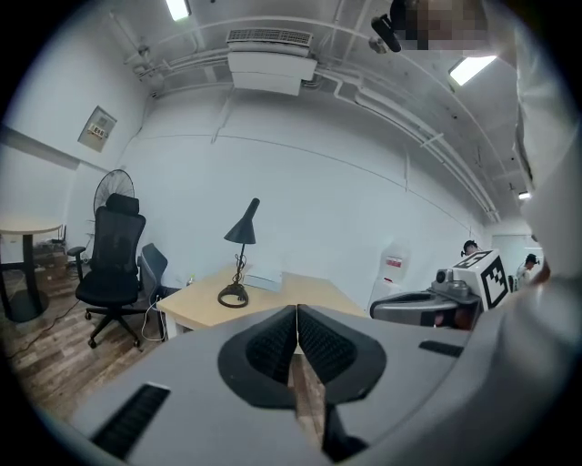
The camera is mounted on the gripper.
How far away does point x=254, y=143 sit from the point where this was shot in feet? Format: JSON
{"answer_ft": 4.5}

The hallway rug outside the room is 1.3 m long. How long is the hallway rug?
The hallway rug is 1.3 m long.

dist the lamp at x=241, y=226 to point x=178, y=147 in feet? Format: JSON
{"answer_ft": 5.8}

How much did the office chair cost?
I can't tell the chair's price from the photo.

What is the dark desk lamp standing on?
The dark desk lamp is standing on the light wooden table.

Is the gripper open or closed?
Closed, or nearly so

